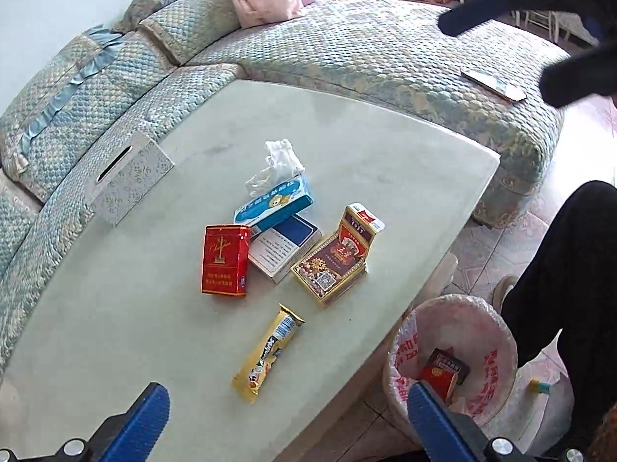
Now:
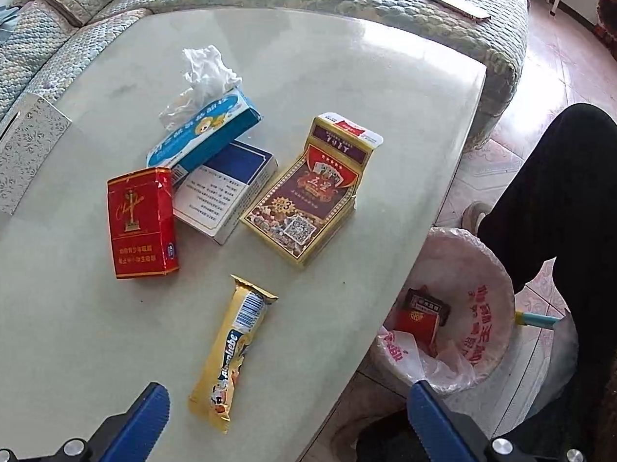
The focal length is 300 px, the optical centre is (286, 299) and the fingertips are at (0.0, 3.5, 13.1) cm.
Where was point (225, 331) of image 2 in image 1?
[267, 336]
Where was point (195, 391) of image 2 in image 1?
[239, 372]
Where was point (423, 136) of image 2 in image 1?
[432, 218]
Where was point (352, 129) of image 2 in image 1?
[367, 217]
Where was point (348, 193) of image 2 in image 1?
[360, 260]
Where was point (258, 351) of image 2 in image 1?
[286, 355]
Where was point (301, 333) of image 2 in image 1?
[317, 347]
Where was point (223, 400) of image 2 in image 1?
[256, 379]
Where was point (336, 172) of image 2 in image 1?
[355, 245]
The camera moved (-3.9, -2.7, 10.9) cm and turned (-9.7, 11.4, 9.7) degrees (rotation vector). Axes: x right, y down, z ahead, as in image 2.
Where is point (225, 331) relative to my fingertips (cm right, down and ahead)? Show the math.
In image 1: (267, 336)
Lens distortion: small
With the camera's turn undone = (267, 336) rotated by (9.7, -11.4, -9.7) degrees = (208, 293)
Parallax in y = 293 - 331 = -38 px
Pixels from centre = 293 - 299 = -6 px
Depth = (focal length · move down - pixels from centre · move ahead) / parallax = (300 · (-2.7) - (-6) · 10.9) / (-38) = (-810 - (-65.4)) / (-38) = -744.6 / (-38) = 19.6 cm
Right of the camera ≈ -4.1 cm
Down from the camera ≈ 2.2 cm
Offset = (right, down, depth) - fingertips = (-4.1, 2.2, 19.6) - (0.0, 3.5, 13.1) = (-4.1, -1.3, 6.5) cm
Is that point where the fingertips would close? no
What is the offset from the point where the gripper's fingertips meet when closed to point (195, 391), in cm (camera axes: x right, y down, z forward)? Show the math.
In image 1: (239, 372)
Lens distortion: small
With the camera's turn undone = (239, 372) rotated by (9.7, -11.4, -9.7) degrees = (187, 334)
Parallax in y = 334 - 391 = -57 px
Pixels from centre = 334 - 299 = 35 px
Depth = (focal length · move down - pixels from centre · move ahead) / parallax = (300 · (-2.7) - 35 · 10.9) / (-57) = (-810 - 381.5) / (-57) = -1191.5 / (-57) = 20.9 cm
Right of the camera ≈ -6.8 cm
Down from the camera ≈ 6.9 cm
Offset = (right, down, depth) - fingertips = (-6.8, 6.9, 20.9) - (0.0, 3.5, 13.1) = (-6.8, 3.4, 7.8) cm
Is that point where the fingertips would close? no
